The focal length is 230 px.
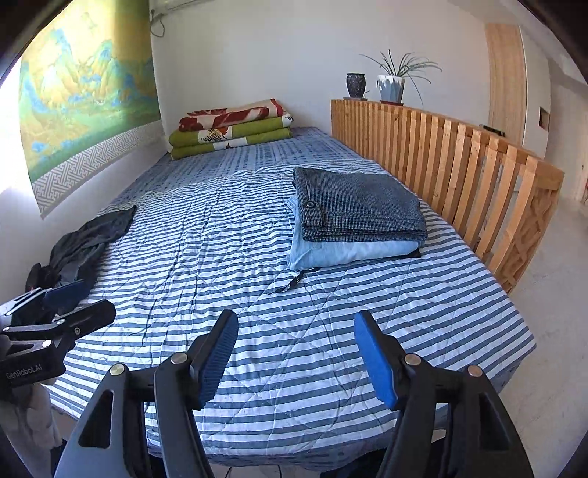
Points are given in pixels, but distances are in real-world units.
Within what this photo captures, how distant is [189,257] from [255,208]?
0.240m

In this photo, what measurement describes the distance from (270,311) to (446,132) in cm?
60.7

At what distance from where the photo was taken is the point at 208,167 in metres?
1.068

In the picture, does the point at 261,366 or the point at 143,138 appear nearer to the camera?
the point at 261,366

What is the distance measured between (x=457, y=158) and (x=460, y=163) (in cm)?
1.8

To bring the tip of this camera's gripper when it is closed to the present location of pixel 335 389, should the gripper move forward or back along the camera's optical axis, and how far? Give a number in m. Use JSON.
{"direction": "forward", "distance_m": 0.115}

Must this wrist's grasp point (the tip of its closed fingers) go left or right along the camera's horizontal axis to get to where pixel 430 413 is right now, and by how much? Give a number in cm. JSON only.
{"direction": "right", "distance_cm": 3.9}

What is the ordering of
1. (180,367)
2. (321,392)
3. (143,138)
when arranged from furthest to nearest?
1. (143,138)
2. (321,392)
3. (180,367)

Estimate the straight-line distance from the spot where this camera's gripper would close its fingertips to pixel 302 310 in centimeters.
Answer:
22.7

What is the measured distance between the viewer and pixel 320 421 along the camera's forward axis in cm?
21.2

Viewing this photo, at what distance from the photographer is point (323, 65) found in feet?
4.692

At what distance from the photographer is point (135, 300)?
1.246ft

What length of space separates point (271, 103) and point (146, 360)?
174.9 cm

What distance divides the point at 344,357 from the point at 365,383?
47 mm

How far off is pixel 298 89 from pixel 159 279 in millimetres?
1883

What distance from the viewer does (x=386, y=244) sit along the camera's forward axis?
40.0cm

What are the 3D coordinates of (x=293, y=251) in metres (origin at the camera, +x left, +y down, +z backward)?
(0.003, -0.004, -0.405)

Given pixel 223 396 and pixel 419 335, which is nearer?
pixel 223 396

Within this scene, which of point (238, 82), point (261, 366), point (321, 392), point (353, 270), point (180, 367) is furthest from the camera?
point (238, 82)

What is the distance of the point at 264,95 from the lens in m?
1.575

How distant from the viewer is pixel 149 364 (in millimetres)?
271

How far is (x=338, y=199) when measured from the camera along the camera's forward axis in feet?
1.396

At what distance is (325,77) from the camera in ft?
4.931

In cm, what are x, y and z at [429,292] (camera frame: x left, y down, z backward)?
(-23.8, 6.8, -34.5)

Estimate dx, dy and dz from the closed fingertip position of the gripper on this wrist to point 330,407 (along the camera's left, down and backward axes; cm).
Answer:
(-4.2, 15.0, -9.7)

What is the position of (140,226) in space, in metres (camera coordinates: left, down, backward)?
(0.522, -0.093, -0.634)
